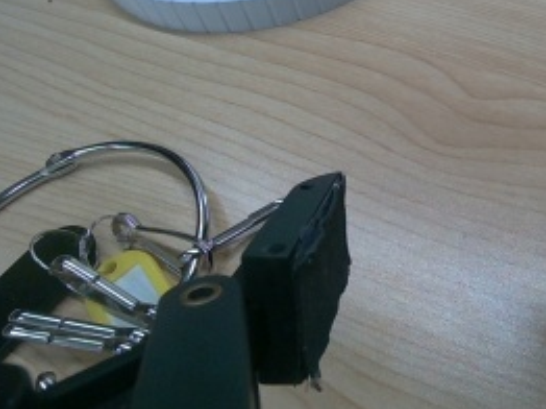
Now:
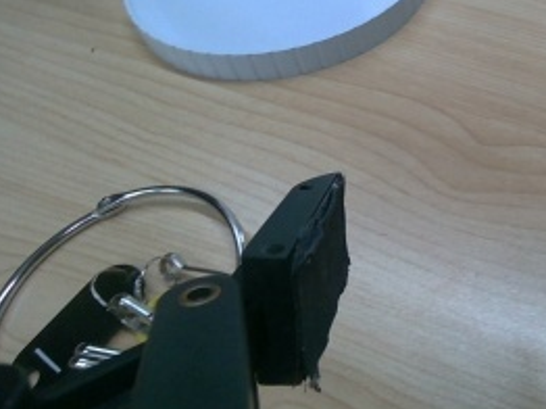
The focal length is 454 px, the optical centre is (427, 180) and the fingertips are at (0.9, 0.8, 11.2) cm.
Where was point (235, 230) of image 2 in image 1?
[199, 190]
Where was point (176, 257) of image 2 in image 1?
[130, 217]
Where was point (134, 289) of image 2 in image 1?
[79, 250]
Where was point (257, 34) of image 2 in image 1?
out of view
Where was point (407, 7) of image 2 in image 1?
out of view
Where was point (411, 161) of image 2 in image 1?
[394, 115]
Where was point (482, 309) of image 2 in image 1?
[470, 273]
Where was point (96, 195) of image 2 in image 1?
[47, 152]
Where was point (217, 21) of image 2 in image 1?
out of view
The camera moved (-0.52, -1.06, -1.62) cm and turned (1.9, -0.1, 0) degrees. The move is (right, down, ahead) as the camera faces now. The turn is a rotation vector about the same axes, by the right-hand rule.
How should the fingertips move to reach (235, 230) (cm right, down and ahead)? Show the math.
In image 1: (199, 190)
Lens distortion: small
Without the rotation = (199, 190) rotated by (-1.9, 0.1, 0) degrees = (200, 205)
Shift in x = 200 - 235 = -35 px
Pixels from centre = 200 - 427 = -227 px
Depth = (focal length * move right - pixels from centre * move ahead) / shift = (454 * (-0.52) - (-227) * (-1.62)) / (-35) = (-236.08 - 367.74) / (-35) = -603.82 / (-35) = 17.3 cm
Right of the camera = (x - centre x) * depth / focal length = (235 - 427) * 17.3 / 454 = -7.3 cm
Down from the camera = (y - centre y) * depth / focal length = (230 - 180) * 17.3 / 454 = 1.9 cm
Offset = (right, down, depth) - fingertips = (-7.3, 1.9, 17.3) - (0.9, 0.8, 11.2) = (-8.2, 1.1, 6.1) cm
Between the fingers? no
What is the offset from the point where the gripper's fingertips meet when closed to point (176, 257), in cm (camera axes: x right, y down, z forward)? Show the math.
In image 1: (130, 217)
Lens distortion: small
Without the rotation = (130, 217) rotated by (-1.9, 0.1, 0) degrees = (130, 232)
Shift in x = 130 - 176 = -46 px
Pixels from centre = 130 - 427 = -297 px
Depth = (focal length * move right - pixels from centre * move ahead) / shift = (454 * (-0.52) - (-297) * (-1.62)) / (-46) = (-236.08 - 481.14) / (-46) = -717.22 / (-46) = 15.6 cm
Right of the camera = (x - centre x) * depth / focal length = (176 - 427) * 15.6 / 454 = -8.6 cm
Down from the camera = (y - centre y) * depth / focal length = (257 - 180) * 15.6 / 454 = 2.6 cm
Offset = (right, down, depth) - fingertips = (-8.6, 2.6, 15.6) - (0.9, 0.8, 11.2) = (-9.5, 1.8, 4.4) cm
Between the fingers? no
